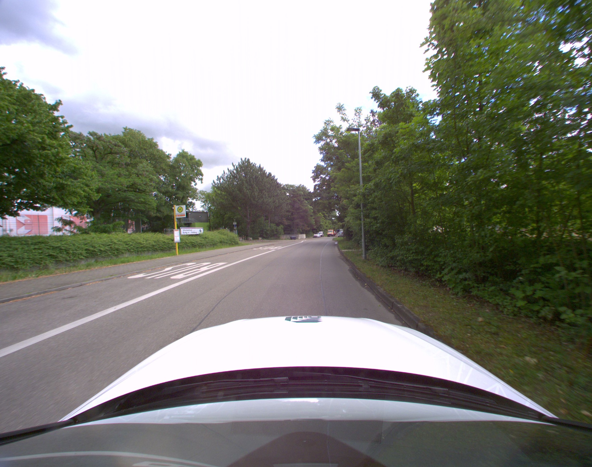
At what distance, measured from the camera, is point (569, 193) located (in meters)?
2.94

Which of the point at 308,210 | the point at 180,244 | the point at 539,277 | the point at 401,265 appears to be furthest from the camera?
the point at 308,210

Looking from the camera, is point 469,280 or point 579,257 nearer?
point 579,257

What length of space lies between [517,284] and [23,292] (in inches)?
411

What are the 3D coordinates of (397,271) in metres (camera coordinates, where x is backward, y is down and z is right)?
(-7.16, 1.26, 3.13)

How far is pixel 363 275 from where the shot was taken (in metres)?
6.97

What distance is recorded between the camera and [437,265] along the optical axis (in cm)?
547

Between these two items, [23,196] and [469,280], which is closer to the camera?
[469,280]

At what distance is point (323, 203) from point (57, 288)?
20.7 metres

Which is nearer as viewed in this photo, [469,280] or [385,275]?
[469,280]

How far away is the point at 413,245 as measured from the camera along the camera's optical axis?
6.13 metres

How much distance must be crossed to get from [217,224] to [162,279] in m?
47.7

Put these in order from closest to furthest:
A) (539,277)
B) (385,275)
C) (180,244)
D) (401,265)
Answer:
(539,277) → (385,275) → (401,265) → (180,244)

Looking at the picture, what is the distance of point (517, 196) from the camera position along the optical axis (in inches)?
148

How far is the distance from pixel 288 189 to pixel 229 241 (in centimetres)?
4149

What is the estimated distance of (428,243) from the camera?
620 cm

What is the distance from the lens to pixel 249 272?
8451 millimetres

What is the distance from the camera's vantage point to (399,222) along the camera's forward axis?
7085 millimetres

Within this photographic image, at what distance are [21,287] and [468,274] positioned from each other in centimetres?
1142

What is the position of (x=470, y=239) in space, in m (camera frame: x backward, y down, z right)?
(-4.34, 0.15, 3.34)

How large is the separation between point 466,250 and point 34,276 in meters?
13.3

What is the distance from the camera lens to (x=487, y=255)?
4134mm

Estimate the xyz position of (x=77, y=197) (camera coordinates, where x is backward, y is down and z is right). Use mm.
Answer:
(-9714, -1493, -9749)
